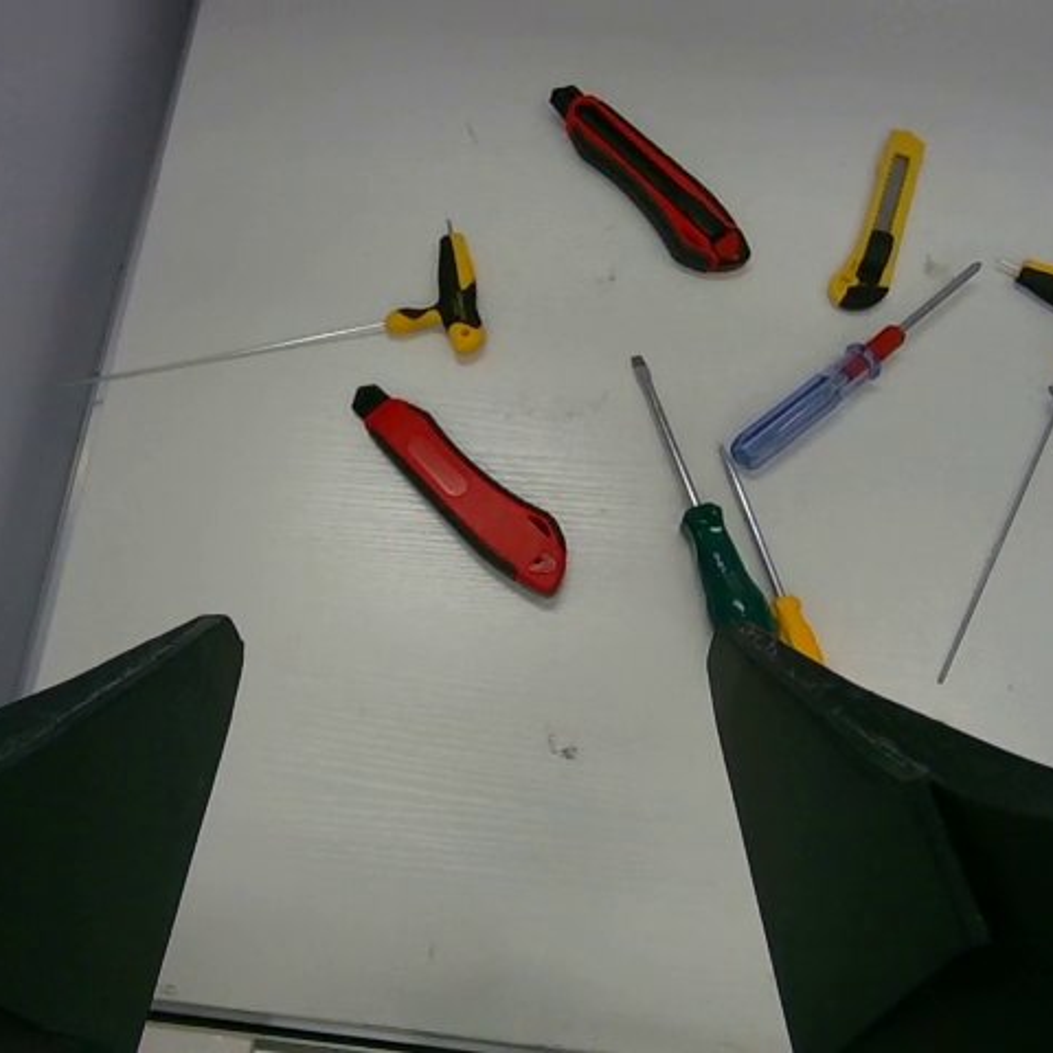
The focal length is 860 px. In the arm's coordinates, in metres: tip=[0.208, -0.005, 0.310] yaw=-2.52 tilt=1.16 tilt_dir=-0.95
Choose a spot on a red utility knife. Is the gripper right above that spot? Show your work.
Red utility knife: pixel (516, 536)
Going straight down, the gripper lands at: (503, 732)
Offset right in the picture ≈ 0.007 m
Offset up in the picture ≈ 0.099 m
Picture right, in the arm's axes = (cos(yaw), sin(yaw)) = (cos(-2.52), sin(-2.52)) = (-0.813, -0.582)
Picture up, in the arm's axes = (-sin(yaw), cos(yaw)) = (0.582, -0.813)
Move = offset right * picture right + offset up * picture up = 0.007 * (-0.813, -0.582) + 0.099 * (0.582, -0.813) = (0.052, -0.085) m
New position = tip + move = (0.208, -0.005) + (0.052, -0.085) = (0.260, -0.090) m
Distance to move = sqrt(0.052^2 + (-0.085)^2) = 0.100 m
Lined up (within 0.02 m)? 0.100 >= 0.02, so no
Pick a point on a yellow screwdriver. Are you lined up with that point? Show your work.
Yellow screwdriver: pixel (788, 608)
Going straight down, the gripper lands at: (503, 732)
Offset right in the picture ≈ 0.147 m
Offset up in the picture ≈ 0.062 m
Picture right, in the arm's axes = (cos(yaw), sin(yaw)) = (cos(-2.52), sin(-2.52)) = (-0.813, -0.582)
Picture up, in the arm's axes = (-sin(yaw), cos(yaw)) = (0.582, -0.813)
Move = offset right * picture right + offset up * picture up = 0.147 * (-0.813, -0.582) + 0.062 * (0.582, -0.813) = (-0.083, -0.136) m
New position = tip + move = (0.208, -0.005) + (-0.083, -0.136) = (0.125, -0.141) m
Distance to move = sqrt((-0.083)^2 + (-0.136)^2) = 0.159 m
Lined up (within 0.02 m)? 0.159 >= 0.02, so no
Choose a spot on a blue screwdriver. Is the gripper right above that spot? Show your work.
Blue screwdriver: pixel (823, 393)
Going straight down, the gripper lands at: (503, 732)
Offset right in the picture ≈ 0.175 m
Offset up in the picture ≈ 0.181 m
Picture right, in the arm's axes = (cos(yaw), sin(yaw)) = (cos(-2.52), sin(-2.52)) = (-0.813, -0.582)
Picture up, in the arm's axes = (-sin(yaw), cos(yaw)) = (0.582, -0.813)
Move = offset right * picture right + offset up * picture up = 0.175 * (-0.813, -0.582) + 0.181 * (0.582, -0.813) = (-0.037, -0.249) m
New position = tip + move = (0.208, -0.005) + (-0.037, -0.249) = (0.171, -0.254) m
Distance to move = sqrt((-0.037)^2 + (-0.249)^2) = 0.252 m
Lined up (within 0.02 m)? 0.252 >= 0.02, so no
